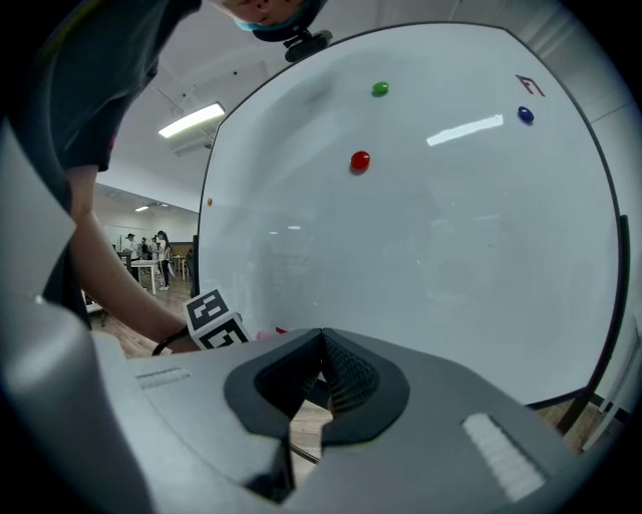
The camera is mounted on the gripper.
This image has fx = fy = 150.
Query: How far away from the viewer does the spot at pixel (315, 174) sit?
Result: 25.2 centimeters.
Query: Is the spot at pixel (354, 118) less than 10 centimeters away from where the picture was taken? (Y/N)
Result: N.
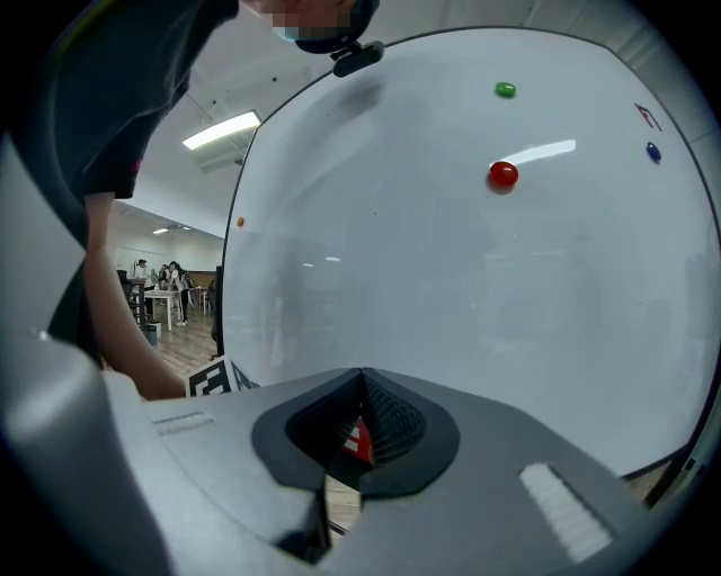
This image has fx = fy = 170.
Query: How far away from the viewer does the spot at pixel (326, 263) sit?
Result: 23.8 centimeters.
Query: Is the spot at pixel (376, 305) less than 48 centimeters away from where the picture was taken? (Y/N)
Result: Y.
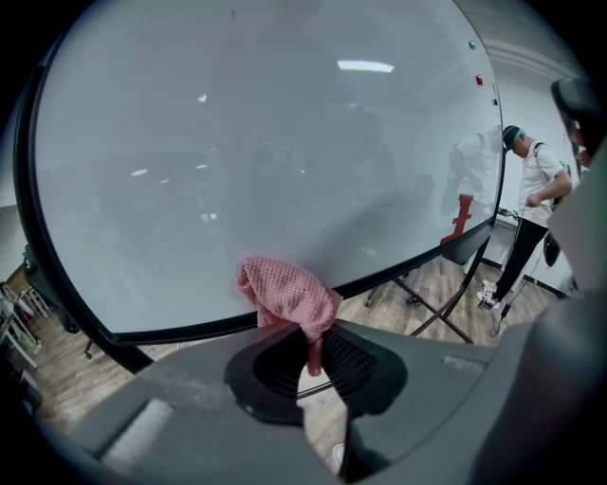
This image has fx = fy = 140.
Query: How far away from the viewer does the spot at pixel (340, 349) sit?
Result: 7.8 centimeters.
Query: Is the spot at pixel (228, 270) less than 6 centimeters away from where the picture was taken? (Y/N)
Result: N.
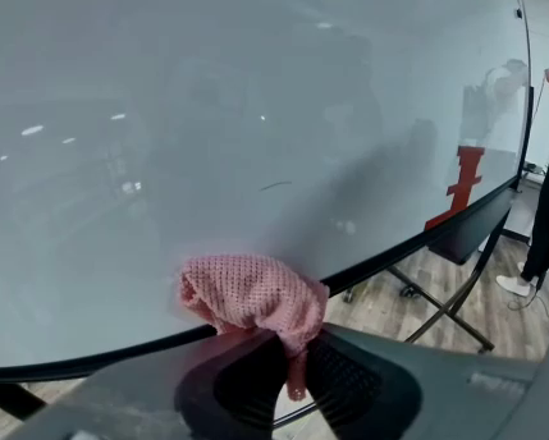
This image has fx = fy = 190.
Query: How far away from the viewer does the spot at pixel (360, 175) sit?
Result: 10.5 centimeters.
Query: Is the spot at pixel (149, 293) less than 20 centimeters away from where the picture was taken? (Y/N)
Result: Y.
